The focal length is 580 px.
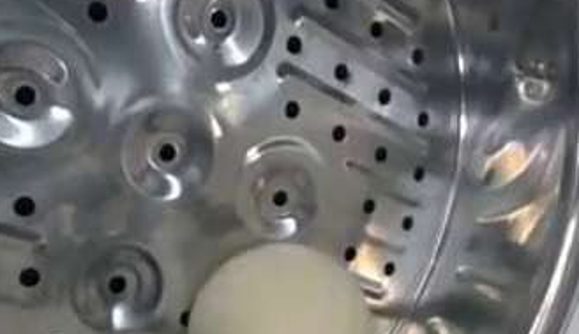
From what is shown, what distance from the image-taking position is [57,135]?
0.198 meters

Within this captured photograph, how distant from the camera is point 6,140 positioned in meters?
0.190

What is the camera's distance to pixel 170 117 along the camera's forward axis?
0.214 metres

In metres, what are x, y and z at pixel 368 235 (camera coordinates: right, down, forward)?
(0.035, 0.031, 0.260)

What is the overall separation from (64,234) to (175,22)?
0.276 feet

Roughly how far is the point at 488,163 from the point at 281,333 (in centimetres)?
11.7

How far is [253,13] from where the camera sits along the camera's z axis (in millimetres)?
224

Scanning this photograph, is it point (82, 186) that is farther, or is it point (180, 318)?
point (180, 318)

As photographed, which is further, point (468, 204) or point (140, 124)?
point (468, 204)

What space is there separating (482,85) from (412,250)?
0.079 metres

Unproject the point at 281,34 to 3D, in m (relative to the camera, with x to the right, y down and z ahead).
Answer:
(-0.003, -0.051, 0.231)

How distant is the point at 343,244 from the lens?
9.99 inches

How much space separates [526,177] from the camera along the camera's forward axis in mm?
243

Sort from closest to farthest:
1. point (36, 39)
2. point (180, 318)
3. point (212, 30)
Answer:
point (36, 39) < point (212, 30) < point (180, 318)

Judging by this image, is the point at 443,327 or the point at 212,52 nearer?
the point at 212,52

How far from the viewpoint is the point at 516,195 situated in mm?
247

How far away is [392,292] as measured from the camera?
26.5 centimetres

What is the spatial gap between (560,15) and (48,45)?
0.588 ft

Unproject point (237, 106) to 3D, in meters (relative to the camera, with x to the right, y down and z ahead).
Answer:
(-0.020, -0.022, 0.226)

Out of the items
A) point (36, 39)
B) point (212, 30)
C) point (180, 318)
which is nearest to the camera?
point (36, 39)

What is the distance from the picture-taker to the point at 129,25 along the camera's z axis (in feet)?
0.669

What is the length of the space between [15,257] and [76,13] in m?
0.084
